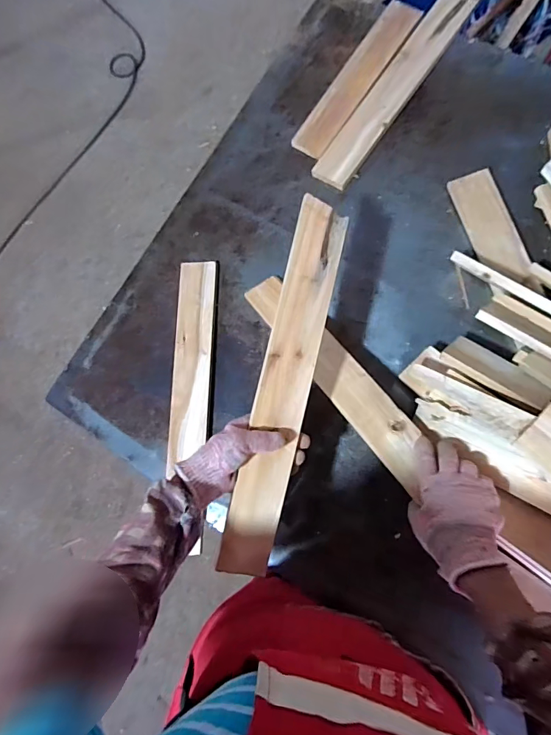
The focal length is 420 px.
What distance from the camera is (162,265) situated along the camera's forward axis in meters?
0.809

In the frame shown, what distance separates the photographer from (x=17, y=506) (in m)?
1.444

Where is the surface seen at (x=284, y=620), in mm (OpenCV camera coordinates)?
(10, 293, 468)

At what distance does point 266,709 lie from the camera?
0.234m

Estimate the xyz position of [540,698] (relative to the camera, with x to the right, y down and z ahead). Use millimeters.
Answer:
(222, 278, 331)

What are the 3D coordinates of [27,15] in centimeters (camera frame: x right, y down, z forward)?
(-93.2, -131.5, 168.9)

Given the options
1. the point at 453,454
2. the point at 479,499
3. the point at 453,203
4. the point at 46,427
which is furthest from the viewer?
the point at 46,427

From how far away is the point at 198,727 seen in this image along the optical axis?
227 mm

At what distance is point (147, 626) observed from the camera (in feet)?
1.305

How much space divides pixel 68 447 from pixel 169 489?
120.9 centimetres

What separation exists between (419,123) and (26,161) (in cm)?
155.2

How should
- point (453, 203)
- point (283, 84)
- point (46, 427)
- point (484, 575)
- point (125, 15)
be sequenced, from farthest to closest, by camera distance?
point (125, 15)
point (46, 427)
point (283, 84)
point (453, 203)
point (484, 575)

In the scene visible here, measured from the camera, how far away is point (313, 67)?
2.806 ft

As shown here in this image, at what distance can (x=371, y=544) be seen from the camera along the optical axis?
642 mm

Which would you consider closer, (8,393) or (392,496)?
(392,496)

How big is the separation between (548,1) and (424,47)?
0.520 metres

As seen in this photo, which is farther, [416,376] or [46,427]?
[46,427]

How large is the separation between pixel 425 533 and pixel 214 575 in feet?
3.554

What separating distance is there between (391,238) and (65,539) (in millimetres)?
1408

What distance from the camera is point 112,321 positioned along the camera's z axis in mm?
807

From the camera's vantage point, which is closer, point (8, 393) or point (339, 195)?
point (339, 195)

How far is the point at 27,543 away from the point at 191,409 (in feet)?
3.672

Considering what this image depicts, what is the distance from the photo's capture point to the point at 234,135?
842mm
